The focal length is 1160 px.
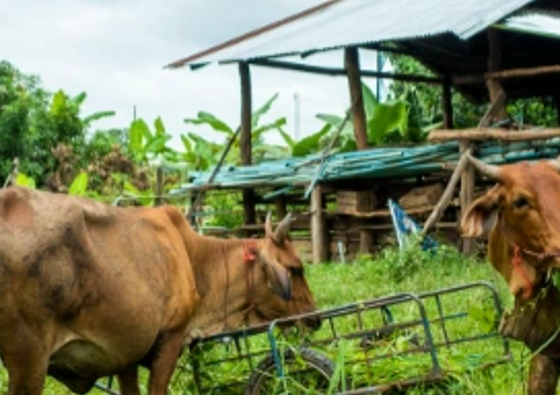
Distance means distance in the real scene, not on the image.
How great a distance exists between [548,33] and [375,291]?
3.42m

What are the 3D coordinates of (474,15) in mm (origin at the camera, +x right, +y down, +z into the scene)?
(2169, -2035, 12930)

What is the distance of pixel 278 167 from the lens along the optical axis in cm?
1591

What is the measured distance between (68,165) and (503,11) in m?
13.1

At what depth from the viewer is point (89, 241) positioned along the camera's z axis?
5351 millimetres

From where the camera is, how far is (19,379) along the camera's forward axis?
5.10 metres

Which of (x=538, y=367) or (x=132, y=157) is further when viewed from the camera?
(x=132, y=157)

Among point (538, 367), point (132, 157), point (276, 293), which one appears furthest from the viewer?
point (132, 157)

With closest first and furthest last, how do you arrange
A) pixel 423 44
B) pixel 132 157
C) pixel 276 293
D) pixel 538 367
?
pixel 538 367, pixel 276 293, pixel 423 44, pixel 132 157

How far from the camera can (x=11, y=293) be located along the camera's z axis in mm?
5005

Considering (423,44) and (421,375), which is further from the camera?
(423,44)

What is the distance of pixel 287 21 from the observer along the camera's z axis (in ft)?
63.2

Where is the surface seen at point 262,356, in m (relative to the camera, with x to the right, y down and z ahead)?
(-0.09, 0.85, 6.19)

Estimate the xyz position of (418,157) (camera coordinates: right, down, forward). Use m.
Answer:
(1.68, -0.49, 14.02)

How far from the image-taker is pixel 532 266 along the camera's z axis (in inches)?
194

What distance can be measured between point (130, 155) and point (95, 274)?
64.4 ft

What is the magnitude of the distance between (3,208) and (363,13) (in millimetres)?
12495

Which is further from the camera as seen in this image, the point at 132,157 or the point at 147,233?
the point at 132,157

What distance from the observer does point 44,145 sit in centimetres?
2417

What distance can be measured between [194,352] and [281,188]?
1082cm

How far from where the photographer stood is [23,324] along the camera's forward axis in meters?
5.05

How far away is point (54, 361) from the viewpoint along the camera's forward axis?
5.39 meters

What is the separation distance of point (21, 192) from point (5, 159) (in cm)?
1917
